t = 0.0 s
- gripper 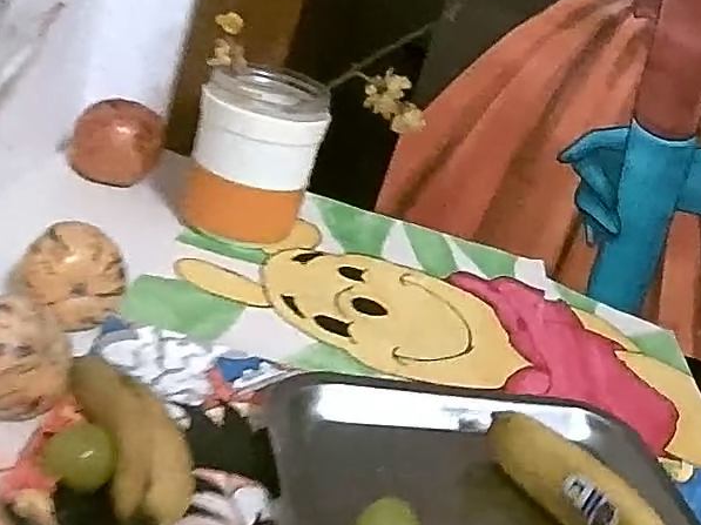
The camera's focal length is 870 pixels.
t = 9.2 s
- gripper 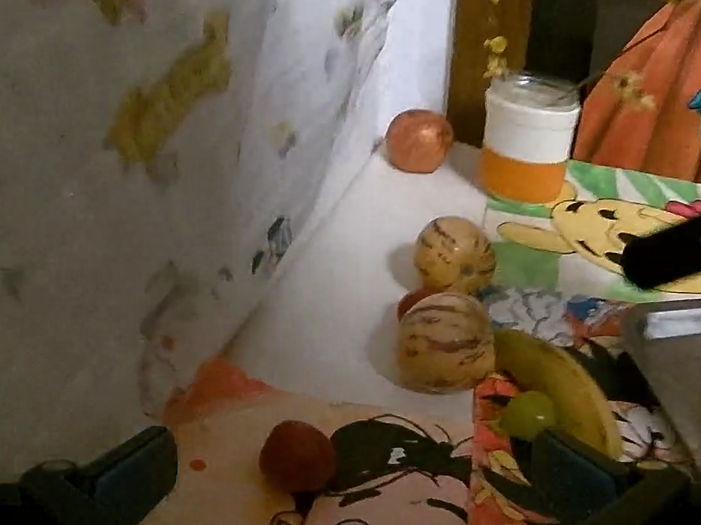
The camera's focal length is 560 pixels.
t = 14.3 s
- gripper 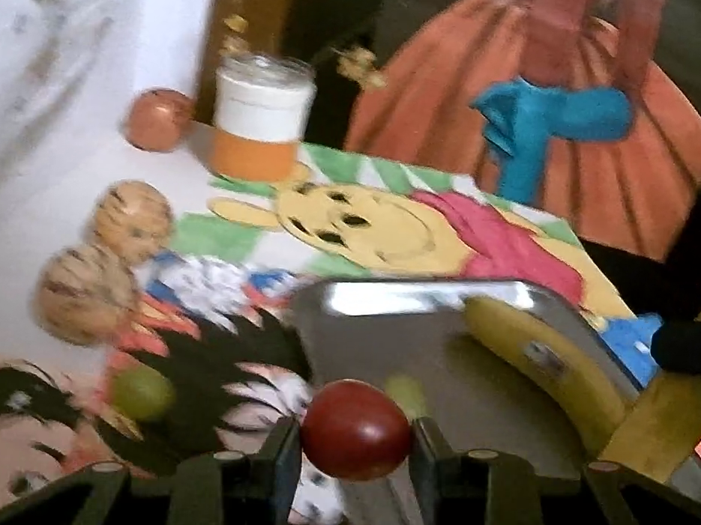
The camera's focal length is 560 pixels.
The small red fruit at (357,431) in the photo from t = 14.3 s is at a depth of 5 inches.
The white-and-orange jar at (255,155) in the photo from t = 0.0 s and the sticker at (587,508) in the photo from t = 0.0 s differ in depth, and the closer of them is the sticker.
